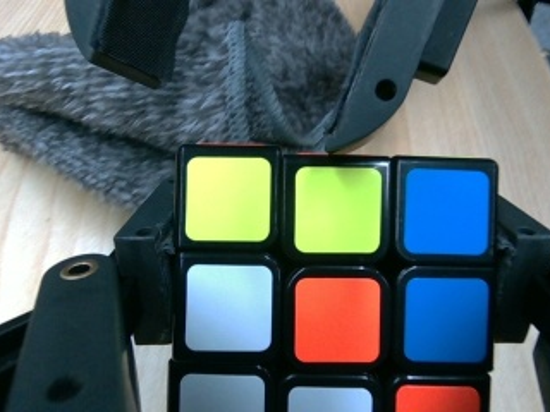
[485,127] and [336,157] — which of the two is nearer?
[336,157]

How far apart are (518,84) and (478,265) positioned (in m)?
0.178

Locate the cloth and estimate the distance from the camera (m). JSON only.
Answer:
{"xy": [100, 112], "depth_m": 0.116}

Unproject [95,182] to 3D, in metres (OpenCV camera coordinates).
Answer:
(-0.058, -0.007, 0.123)

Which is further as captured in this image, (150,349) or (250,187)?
(150,349)

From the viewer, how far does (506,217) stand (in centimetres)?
6.2

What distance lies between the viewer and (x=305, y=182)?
0.192 ft

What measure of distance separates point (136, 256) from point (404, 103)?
0.160 m

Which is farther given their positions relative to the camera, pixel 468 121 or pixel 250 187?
pixel 468 121

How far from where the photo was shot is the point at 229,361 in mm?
56

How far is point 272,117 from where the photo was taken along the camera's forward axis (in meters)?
0.116

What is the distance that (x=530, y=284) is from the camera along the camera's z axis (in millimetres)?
58

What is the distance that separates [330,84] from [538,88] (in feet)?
0.386

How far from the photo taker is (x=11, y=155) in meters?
0.170

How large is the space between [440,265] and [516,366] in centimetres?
8.5

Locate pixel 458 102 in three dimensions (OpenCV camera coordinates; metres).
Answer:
(0.091, -0.052, 0.181)

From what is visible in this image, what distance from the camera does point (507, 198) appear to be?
14.8cm

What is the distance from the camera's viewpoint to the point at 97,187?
12.2 centimetres
